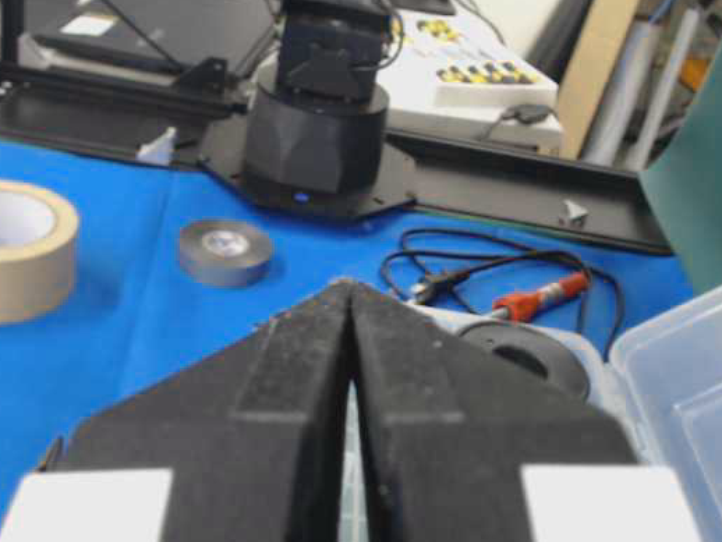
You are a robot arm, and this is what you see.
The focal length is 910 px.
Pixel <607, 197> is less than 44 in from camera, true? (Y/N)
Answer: Y
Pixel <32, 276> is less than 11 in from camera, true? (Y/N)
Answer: N
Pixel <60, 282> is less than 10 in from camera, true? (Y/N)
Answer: N
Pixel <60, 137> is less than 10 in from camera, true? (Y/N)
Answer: N
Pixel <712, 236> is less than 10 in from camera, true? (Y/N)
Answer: N
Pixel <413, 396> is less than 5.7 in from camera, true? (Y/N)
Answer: Y
